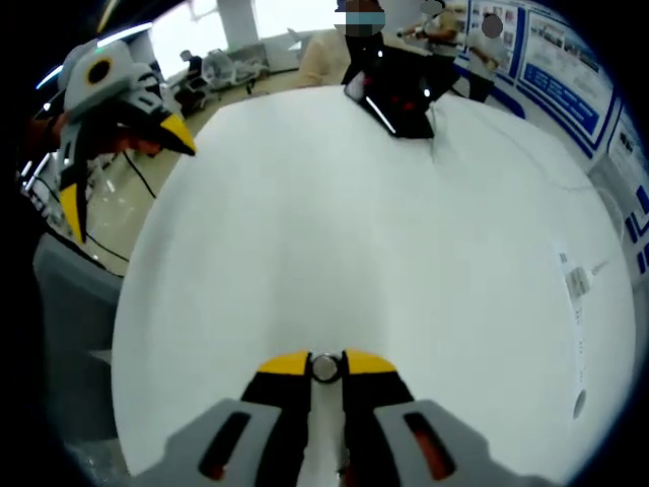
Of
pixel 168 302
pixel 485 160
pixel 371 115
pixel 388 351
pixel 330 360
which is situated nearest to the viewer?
pixel 330 360

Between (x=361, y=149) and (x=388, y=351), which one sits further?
(x=361, y=149)

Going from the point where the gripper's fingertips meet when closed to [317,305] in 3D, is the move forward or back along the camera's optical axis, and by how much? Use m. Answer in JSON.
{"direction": "forward", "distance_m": 0.032}

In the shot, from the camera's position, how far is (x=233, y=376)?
0.434 feet

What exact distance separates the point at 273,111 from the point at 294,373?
423mm

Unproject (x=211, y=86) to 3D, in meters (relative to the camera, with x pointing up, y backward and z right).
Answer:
(2.623, -2.236, -1.852)

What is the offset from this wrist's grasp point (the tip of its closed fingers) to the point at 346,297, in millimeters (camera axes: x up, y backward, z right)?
(27, -34, 10)

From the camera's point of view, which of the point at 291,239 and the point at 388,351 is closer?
the point at 388,351

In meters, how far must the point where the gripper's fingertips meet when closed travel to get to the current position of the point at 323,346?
0.019

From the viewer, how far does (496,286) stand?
0.489 ft

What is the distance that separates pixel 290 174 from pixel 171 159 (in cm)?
255.6

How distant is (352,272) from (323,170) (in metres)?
0.127

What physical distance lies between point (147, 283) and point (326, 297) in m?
0.204

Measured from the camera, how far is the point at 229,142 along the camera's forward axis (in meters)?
0.291

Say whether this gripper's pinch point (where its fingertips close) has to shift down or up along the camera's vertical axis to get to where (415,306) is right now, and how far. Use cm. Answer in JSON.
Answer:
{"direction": "up", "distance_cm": 1.9}

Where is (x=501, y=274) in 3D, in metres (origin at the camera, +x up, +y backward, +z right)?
(-0.022, -0.154, 0.166)

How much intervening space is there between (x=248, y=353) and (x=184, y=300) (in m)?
0.085

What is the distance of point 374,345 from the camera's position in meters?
0.140

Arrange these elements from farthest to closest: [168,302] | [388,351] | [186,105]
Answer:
[186,105]
[168,302]
[388,351]

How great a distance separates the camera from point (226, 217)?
20.9cm

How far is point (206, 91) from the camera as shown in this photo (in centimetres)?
227.9

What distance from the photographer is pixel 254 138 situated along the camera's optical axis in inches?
11.26

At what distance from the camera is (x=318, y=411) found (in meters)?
0.119

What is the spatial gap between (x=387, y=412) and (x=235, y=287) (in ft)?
0.507

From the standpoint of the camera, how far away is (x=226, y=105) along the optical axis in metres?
2.285

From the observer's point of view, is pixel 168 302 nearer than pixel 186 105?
Yes

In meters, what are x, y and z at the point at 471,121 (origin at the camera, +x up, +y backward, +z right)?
(0.266, -0.300, 0.291)
